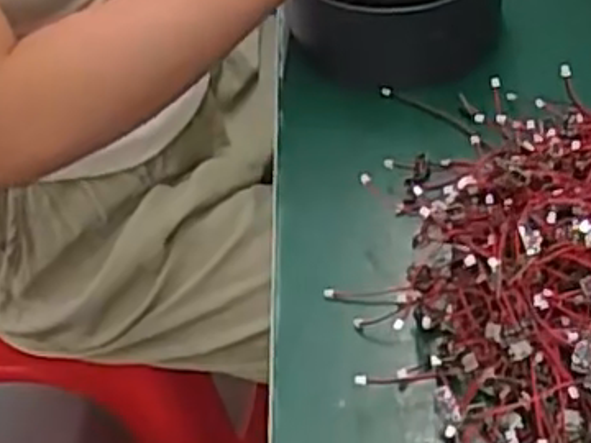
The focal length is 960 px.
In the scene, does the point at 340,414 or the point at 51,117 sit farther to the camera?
the point at 51,117

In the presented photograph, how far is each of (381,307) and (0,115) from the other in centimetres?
24.1

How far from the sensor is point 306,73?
62.2cm

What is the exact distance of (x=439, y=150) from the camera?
55.4 cm

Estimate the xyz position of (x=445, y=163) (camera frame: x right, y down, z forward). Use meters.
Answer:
(0.087, -0.034, 0.551)

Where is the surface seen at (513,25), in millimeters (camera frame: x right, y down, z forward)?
(168, -153, 725)

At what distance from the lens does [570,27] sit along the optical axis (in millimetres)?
726

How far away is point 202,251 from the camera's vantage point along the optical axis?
74.8 cm

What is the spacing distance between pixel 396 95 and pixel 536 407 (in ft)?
0.82

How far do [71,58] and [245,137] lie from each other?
336mm

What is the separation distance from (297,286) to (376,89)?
6.26 inches

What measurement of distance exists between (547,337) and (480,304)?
0.145ft

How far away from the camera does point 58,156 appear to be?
589mm

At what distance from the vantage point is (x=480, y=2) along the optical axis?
1.856ft

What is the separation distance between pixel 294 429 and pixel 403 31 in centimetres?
25.4

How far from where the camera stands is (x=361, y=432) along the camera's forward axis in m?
0.45

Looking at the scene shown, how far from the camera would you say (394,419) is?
0.45m

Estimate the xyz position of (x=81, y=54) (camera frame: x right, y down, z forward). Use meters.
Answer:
(-0.112, -0.089, 0.533)

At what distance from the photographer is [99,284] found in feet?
2.46
